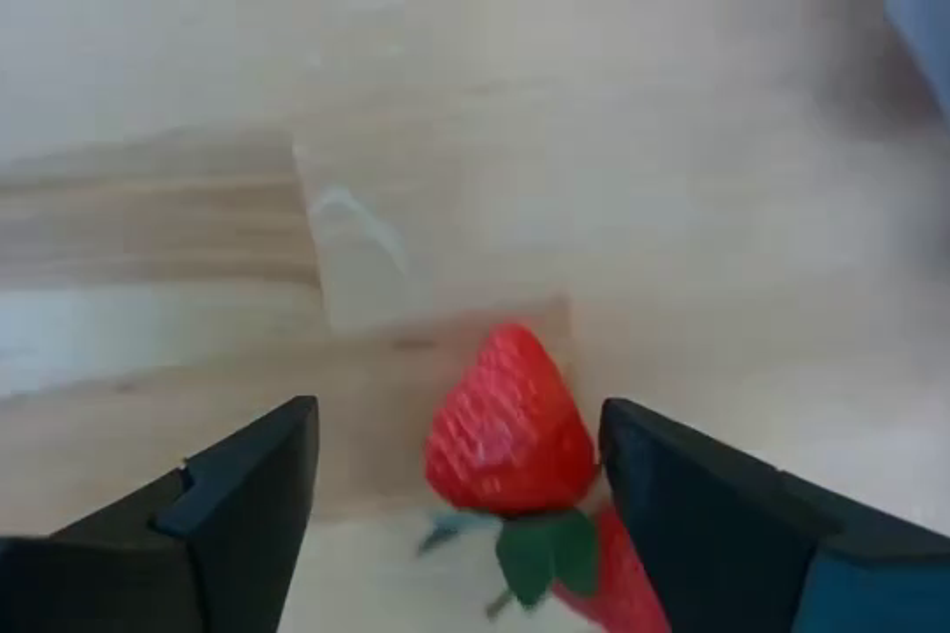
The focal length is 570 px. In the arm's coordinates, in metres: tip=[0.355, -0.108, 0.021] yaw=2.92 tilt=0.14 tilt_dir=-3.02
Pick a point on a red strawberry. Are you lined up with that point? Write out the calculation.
Red strawberry: pixel (507, 449)
Going straight down, the gripper lands at: (462, 421)
Offset right in the image ≈ 0.007 m
Offset up in the image ≈ -0.004 m
Image right, in the arm's axes = (cos(yaw), sin(yaw)) = (cos(2.92), sin(2.92)) = (-0.976, 0.220)
Image up, in the arm's axes = (-sin(yaw), cos(yaw)) = (-0.220, -0.976)
Move = offset right · image right + offset up · image up = 0.007 · (-0.976, 0.220) + (-0.004) · (-0.220, -0.976) = (-0.006, 0.005) m
New position = tip + move = (0.355, -0.108) + (-0.006, 0.005) = (0.349, -0.103) m
Length of the move = √((-0.006)² + 0.005²) = 0.008 m
Lined up (within 0.02 m)? 0.008 < 0.02, so yes
